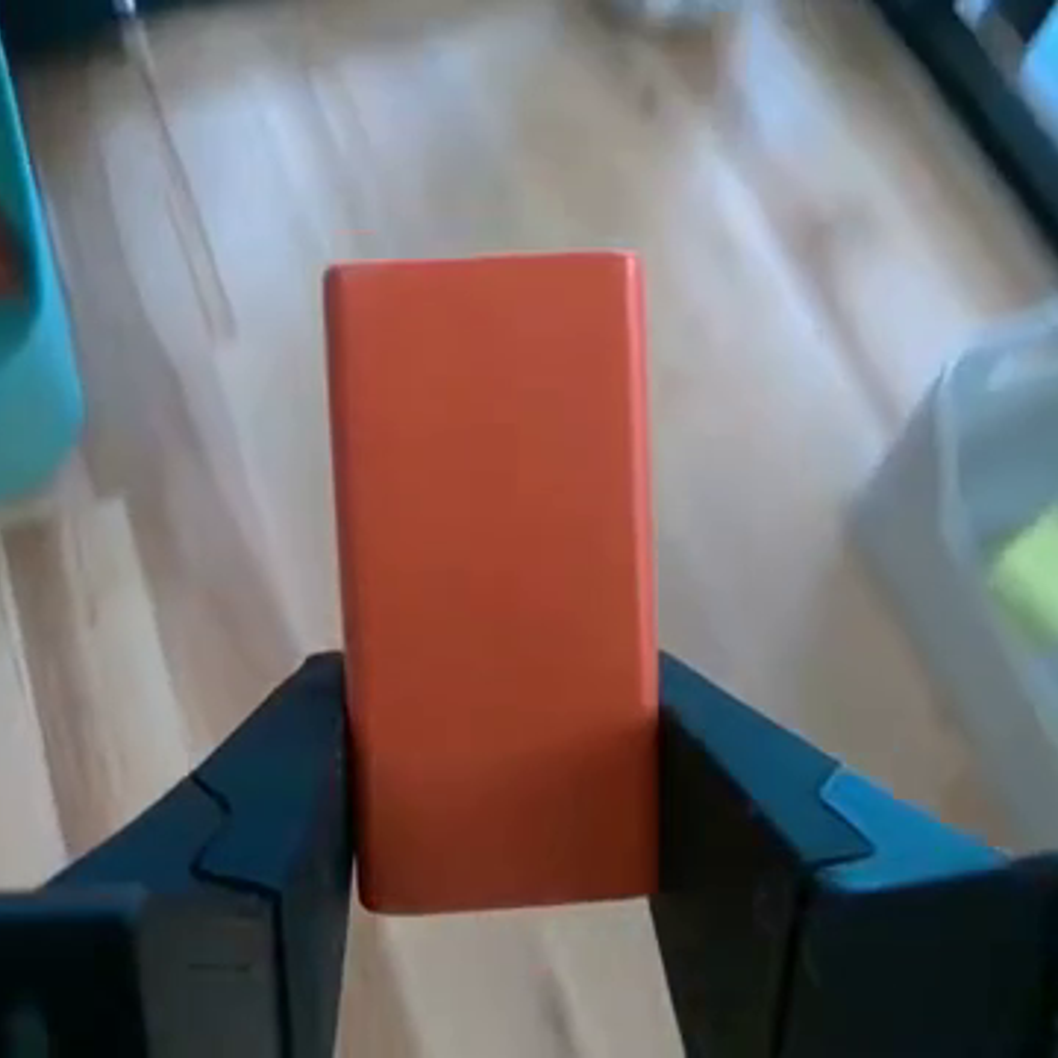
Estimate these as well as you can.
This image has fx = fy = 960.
Query: the depth at the orange block at [489, 454] (cm)? Digits only.
Result: 8.6
Query: In the real world, how wide is the orange block at [489, 454] (cm)? Digits only.
Result: 2.8
Query: Looking at this picture, how long is the orange block at [489, 454] (cm)? Digits only.
Result: 5.8
